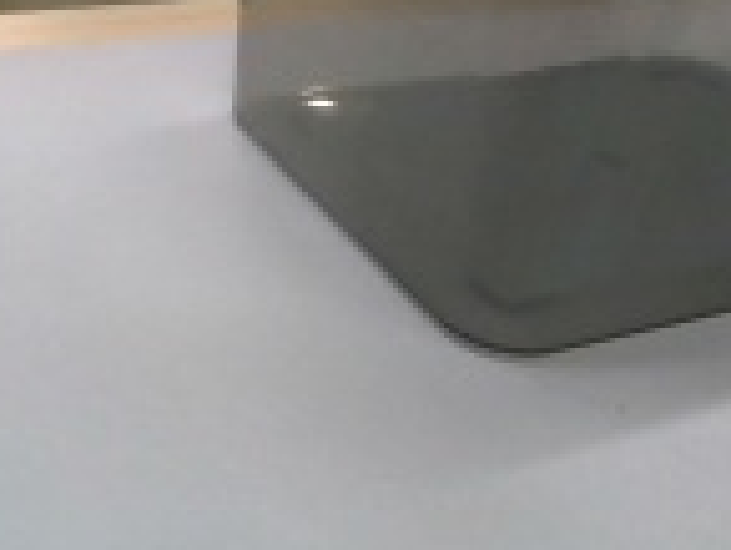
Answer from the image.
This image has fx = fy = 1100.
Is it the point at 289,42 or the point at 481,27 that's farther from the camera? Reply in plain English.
That's the point at 289,42.
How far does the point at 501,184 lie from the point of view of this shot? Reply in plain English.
Depth: 258 mm.
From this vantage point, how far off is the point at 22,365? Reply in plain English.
251 mm, roughly.
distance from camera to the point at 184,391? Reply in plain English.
About 252 mm.
